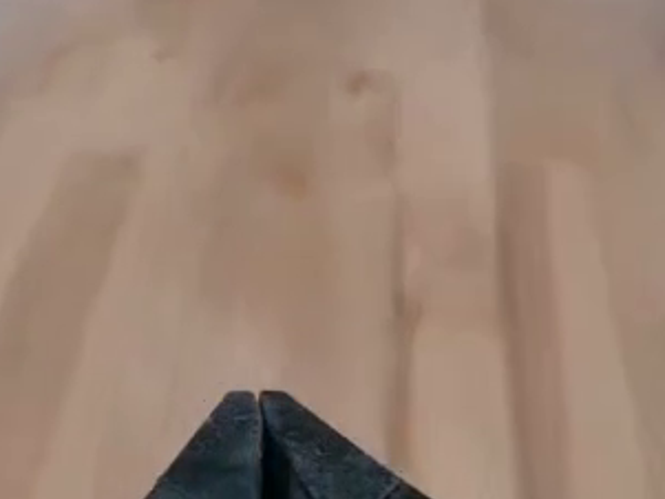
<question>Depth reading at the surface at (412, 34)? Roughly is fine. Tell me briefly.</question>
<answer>The surface at (412, 34) has a depth from the camera of 470 mm.</answer>
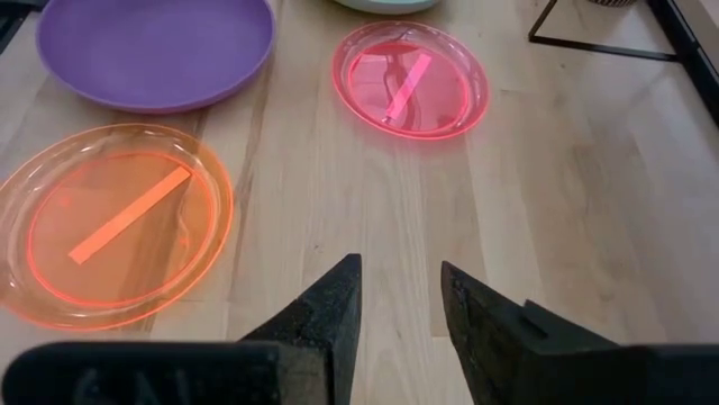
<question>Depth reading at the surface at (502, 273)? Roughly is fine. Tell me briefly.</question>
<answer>The surface at (502, 273) has a depth from the camera of 283 mm.</answer>
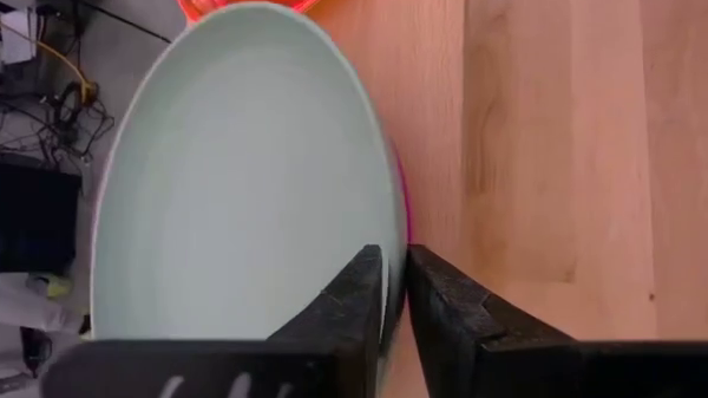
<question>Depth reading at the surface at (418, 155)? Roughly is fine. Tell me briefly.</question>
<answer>The surface at (418, 155) has a depth from the camera of 178 mm.</answer>
